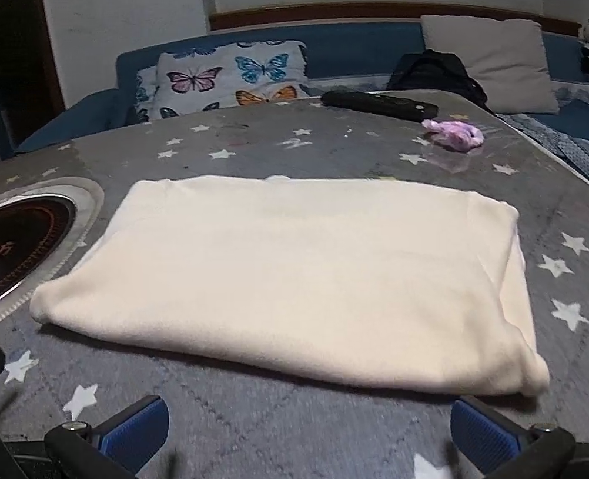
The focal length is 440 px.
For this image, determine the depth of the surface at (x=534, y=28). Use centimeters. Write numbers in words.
one hundred sixty-eight centimetres
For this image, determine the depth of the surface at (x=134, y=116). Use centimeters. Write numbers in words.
one hundred seventy-four centimetres
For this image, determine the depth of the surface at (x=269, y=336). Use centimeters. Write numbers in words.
nineteen centimetres
